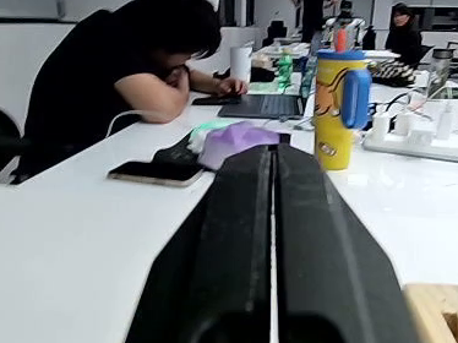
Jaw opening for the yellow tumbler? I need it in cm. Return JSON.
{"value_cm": 9.2}
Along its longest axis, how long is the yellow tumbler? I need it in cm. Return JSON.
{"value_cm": 20.8}
